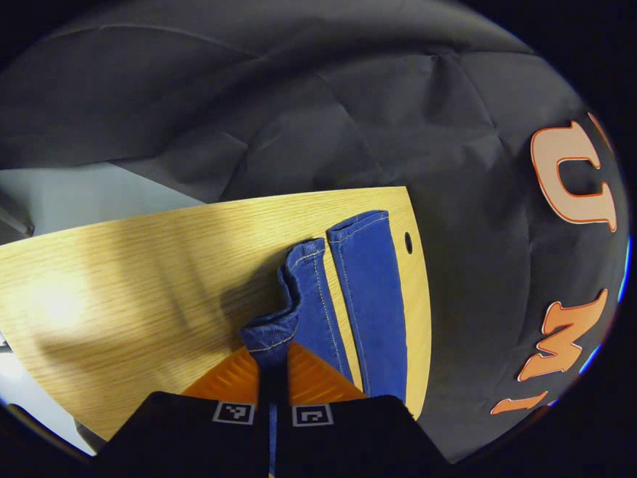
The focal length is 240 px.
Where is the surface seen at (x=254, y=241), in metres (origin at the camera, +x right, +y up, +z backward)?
(-0.053, -0.003, -0.184)

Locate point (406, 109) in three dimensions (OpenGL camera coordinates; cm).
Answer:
(28.2, 42.8, -54.9)

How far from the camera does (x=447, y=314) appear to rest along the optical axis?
671mm

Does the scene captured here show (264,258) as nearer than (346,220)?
Yes

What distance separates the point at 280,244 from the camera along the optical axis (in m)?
0.208

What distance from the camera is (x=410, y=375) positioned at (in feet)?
1.645

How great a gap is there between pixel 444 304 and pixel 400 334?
372mm

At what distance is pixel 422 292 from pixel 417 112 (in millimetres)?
599

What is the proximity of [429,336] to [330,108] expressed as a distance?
0.892m

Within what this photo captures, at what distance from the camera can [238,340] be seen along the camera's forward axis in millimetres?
153

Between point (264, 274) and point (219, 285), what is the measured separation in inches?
1.70

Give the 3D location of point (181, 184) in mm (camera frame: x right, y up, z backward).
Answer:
(-573, 266, -830)

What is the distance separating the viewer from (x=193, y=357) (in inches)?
4.80

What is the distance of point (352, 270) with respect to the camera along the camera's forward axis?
0.291 m

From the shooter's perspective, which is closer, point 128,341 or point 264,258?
point 128,341

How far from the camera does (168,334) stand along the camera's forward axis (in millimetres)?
113

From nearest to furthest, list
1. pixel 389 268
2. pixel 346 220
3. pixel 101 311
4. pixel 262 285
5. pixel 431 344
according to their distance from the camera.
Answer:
1. pixel 101 311
2. pixel 262 285
3. pixel 346 220
4. pixel 389 268
5. pixel 431 344

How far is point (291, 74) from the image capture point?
1.303ft

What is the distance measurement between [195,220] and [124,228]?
0.052 metres

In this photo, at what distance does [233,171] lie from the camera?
831 millimetres

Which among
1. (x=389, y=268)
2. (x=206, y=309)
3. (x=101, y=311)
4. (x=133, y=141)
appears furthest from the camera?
(x=133, y=141)

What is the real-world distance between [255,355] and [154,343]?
0.220 ft
